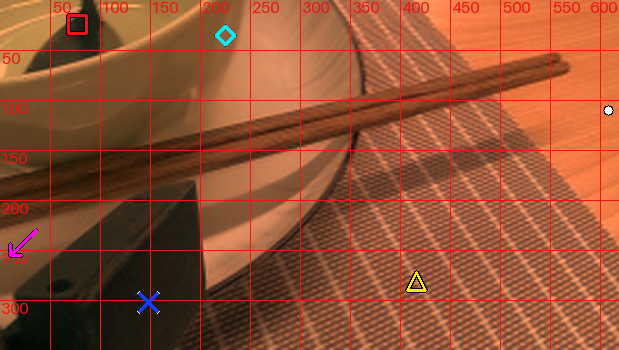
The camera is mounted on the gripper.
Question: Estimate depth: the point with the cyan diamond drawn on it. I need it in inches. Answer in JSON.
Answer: {"result_in": 5.6}

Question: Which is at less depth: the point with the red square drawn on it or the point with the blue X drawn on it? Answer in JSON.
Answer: {"result": "point with the blue X drawn on it"}

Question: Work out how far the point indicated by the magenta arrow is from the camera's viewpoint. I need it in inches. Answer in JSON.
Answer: {"result_in": 6.2}

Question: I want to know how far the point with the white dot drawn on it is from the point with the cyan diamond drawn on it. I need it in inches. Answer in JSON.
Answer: {"result_in": 6.8}

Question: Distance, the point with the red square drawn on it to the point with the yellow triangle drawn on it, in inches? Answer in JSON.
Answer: {"result_in": 5.5}

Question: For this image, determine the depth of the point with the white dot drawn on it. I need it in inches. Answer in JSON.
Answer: {"result_in": 8.4}

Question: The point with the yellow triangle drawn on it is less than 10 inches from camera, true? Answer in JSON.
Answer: {"result": true}

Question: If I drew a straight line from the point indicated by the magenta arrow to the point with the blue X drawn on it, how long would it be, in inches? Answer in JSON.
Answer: {"result_in": 4.1}

